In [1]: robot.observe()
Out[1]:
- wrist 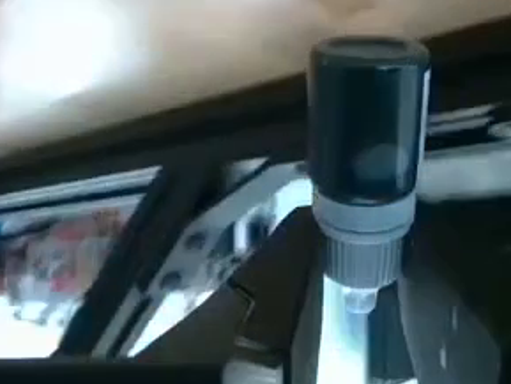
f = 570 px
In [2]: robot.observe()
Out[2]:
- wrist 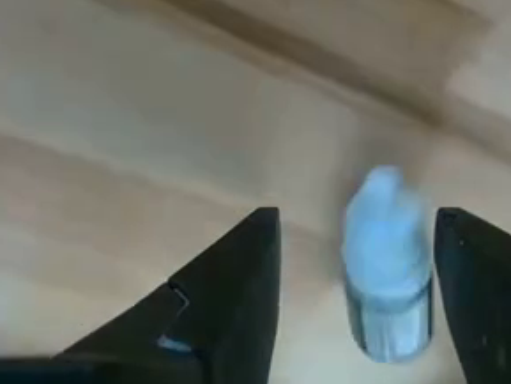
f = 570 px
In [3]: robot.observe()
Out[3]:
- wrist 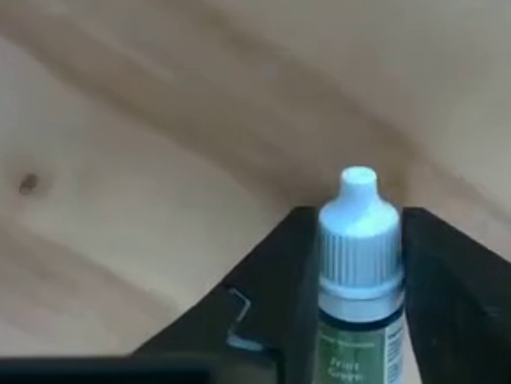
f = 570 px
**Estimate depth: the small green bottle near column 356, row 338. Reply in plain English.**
Close to 10.2 cm.

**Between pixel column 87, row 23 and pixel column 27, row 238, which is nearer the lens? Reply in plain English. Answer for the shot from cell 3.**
That's pixel column 87, row 23.

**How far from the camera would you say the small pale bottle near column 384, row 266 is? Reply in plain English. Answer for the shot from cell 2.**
About 11.7 cm.

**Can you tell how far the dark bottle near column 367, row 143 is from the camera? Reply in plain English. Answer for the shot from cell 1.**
The depth is 8.4 cm.

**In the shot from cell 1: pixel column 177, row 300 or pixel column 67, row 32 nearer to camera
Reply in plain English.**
That would be pixel column 67, row 32.

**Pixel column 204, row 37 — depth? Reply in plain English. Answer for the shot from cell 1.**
Estimated at 14.7 cm.

